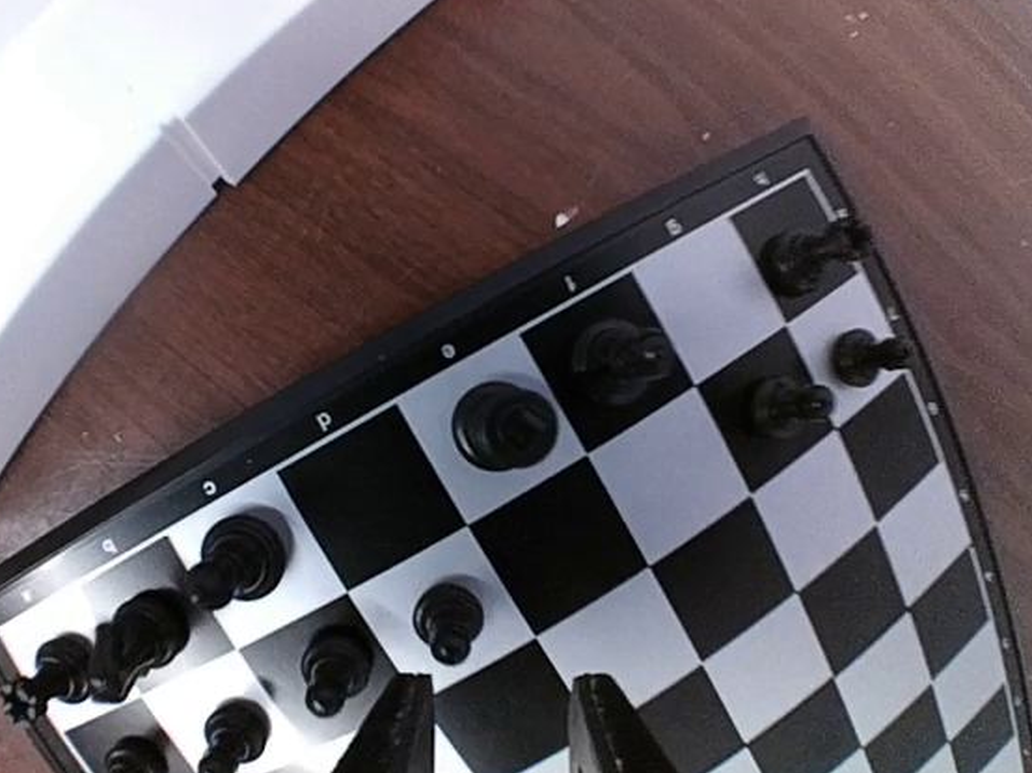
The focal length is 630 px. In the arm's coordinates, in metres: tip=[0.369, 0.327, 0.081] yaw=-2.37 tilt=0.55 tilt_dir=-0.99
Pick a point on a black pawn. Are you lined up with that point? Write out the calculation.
Black pawn: pixel (449, 619)
Going straight down, the gripper lands at: (481, 636)
Offset right in the image ≈ -0.007 m
Offset up in the image ≈ 0.006 m
Image right, in the arm's axes = (cos(yaw), sin(yaw)) = (cos(-2.37), sin(-2.37)) = (-0.717, -0.697)
Image up, in the arm's axes = (-sin(yaw), cos(yaw)) = (0.697, -0.717)
Move = offset right × image right + offset up × image up = -0.007 × (-0.717, -0.697) + 0.006 × (0.697, -0.717) = (0.009, 0.001) m
New position = tip + move = (0.369, 0.327) + (0.009, 0.001) = (0.378, 0.328) m
Distance to move = √(0.009² + 0.001²) = 0.009 m
Lined up (within 0.02 m)? 0.009 < 0.02, so yes
